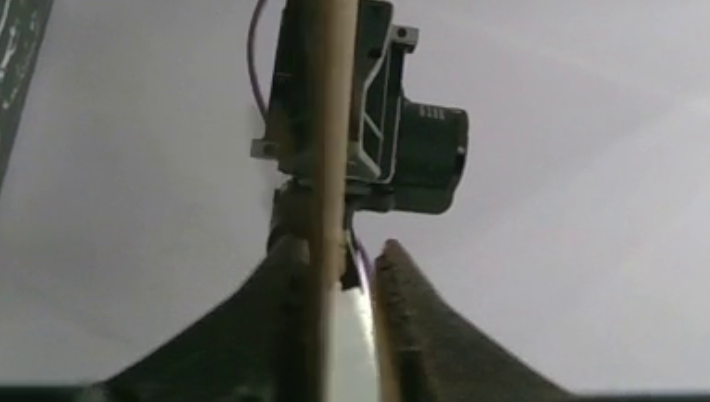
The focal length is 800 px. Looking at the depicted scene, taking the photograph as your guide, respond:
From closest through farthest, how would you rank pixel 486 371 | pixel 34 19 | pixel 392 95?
pixel 486 371 < pixel 392 95 < pixel 34 19

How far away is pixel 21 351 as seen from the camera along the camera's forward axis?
937mm

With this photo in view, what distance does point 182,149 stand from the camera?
0.914m

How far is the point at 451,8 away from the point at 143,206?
422 millimetres

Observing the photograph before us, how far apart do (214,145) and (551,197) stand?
0.403 meters

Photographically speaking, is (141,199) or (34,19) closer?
(34,19)

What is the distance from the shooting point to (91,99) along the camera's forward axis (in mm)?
890

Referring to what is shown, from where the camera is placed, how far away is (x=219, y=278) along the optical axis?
950mm

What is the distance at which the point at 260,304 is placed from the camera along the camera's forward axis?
10.5 cm

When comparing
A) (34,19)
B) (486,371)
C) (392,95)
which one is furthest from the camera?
(34,19)

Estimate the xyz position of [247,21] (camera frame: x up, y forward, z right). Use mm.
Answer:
(204, 896, -122)

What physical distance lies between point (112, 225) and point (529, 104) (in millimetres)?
505

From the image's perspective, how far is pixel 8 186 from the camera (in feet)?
2.941

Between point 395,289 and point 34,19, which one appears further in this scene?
point 34,19

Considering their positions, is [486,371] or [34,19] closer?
[486,371]

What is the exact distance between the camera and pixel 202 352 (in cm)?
8.8

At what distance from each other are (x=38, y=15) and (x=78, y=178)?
0.655ft

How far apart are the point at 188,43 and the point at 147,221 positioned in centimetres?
20.9

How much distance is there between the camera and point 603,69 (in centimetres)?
94.4

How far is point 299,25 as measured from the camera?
0.444 metres

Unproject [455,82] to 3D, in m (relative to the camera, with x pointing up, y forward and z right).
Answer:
(0.139, 0.931, 0.117)

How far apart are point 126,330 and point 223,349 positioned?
90.5 centimetres

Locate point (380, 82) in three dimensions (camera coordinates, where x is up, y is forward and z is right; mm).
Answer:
(66, 444, 14)
